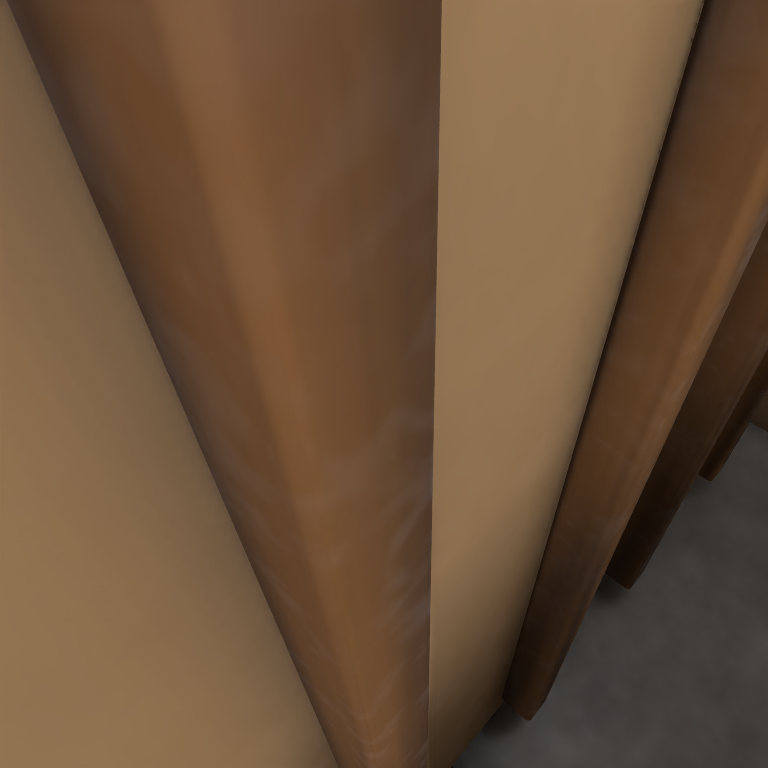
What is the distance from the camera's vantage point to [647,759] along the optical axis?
0.837m

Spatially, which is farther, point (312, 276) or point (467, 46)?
point (467, 46)

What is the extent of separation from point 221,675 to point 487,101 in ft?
0.608

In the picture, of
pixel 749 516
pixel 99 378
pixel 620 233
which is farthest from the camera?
pixel 749 516

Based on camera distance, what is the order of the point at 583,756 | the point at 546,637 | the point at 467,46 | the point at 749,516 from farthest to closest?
1. the point at 749,516
2. the point at 583,756
3. the point at 546,637
4. the point at 467,46

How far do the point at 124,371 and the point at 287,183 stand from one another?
0.067 m

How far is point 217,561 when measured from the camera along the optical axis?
0.192 m

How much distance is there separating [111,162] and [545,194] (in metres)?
0.159

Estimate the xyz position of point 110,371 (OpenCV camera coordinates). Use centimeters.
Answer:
(-4.8, -0.2, 12.8)

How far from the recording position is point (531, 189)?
0.699 ft

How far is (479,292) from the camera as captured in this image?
22.4cm

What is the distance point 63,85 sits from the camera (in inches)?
3.34

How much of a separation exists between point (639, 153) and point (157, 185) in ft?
0.728

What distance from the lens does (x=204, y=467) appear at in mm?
165

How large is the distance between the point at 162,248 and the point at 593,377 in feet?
1.046

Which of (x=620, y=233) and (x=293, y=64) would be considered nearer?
(x=293, y=64)

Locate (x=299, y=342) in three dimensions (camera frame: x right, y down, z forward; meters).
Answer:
(-0.011, -0.005, 0.096)

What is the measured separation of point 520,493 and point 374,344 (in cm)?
30.4

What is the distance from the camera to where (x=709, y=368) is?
23.50 inches

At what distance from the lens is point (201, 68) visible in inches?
2.55

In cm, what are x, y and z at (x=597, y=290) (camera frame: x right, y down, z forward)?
(9.0, -3.9, 31.0)

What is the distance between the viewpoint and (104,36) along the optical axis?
0.230 ft

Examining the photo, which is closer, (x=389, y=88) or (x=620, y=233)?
(x=389, y=88)
